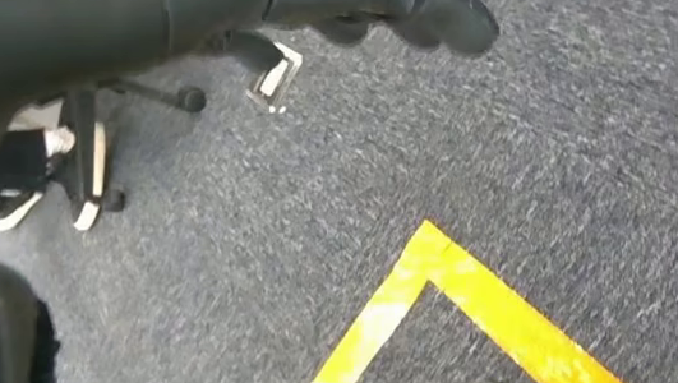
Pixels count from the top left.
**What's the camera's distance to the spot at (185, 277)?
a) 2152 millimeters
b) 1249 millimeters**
b) 1249 millimeters

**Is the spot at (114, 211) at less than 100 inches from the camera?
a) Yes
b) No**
a) Yes

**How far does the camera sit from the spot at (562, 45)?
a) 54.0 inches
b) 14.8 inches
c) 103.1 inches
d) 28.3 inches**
d) 28.3 inches

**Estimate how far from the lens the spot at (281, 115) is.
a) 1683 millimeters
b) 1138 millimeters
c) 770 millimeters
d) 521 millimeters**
b) 1138 millimeters

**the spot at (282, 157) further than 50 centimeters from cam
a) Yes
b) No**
a) Yes

